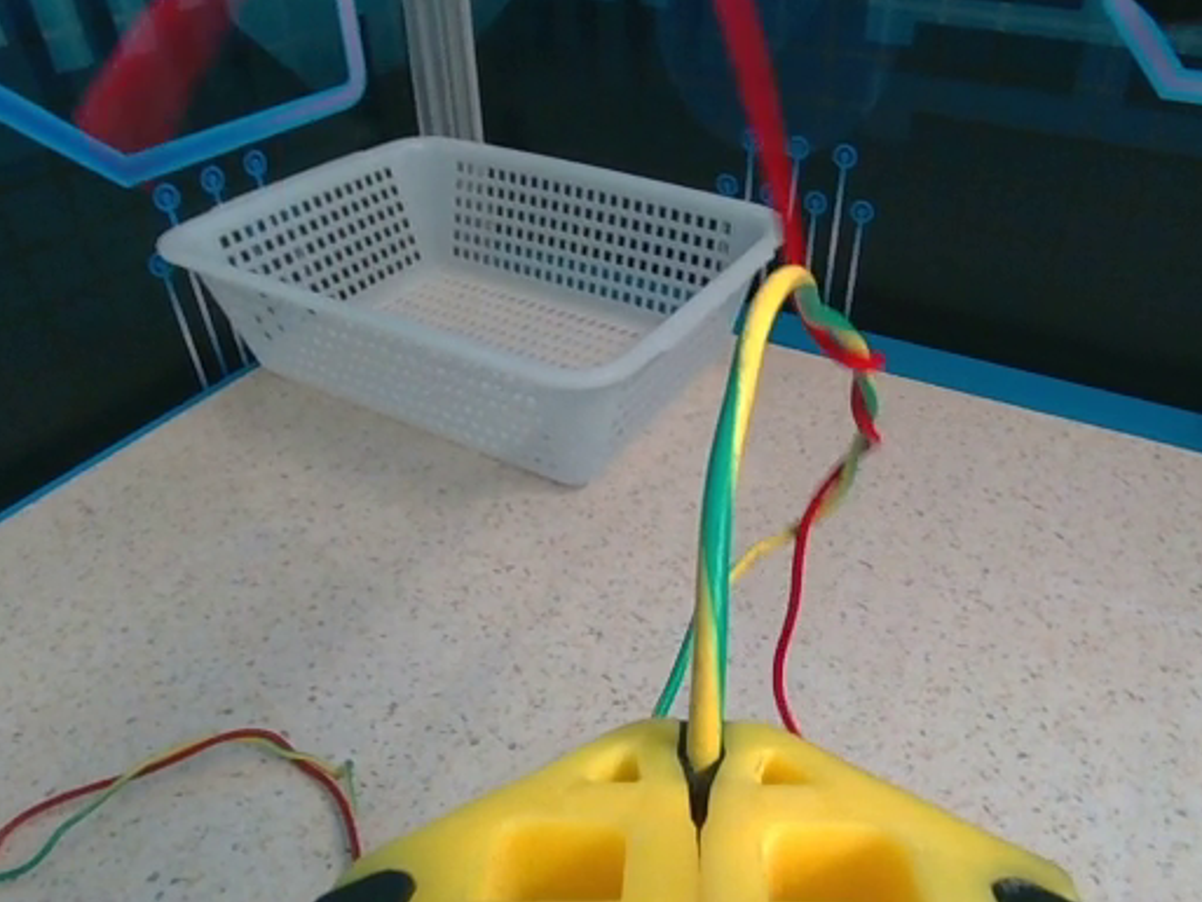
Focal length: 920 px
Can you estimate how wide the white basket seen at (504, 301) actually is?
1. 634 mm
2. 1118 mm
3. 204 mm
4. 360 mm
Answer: 4
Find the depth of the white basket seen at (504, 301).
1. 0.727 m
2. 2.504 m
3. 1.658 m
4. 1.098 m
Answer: 1
